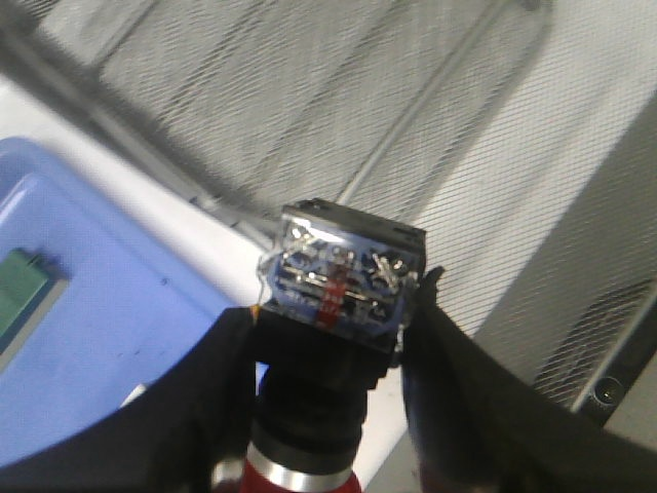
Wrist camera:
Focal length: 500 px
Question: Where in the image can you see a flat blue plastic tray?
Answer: (93, 318)

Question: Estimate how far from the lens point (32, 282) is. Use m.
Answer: Around 0.381 meters

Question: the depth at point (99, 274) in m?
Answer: Around 0.406 meters

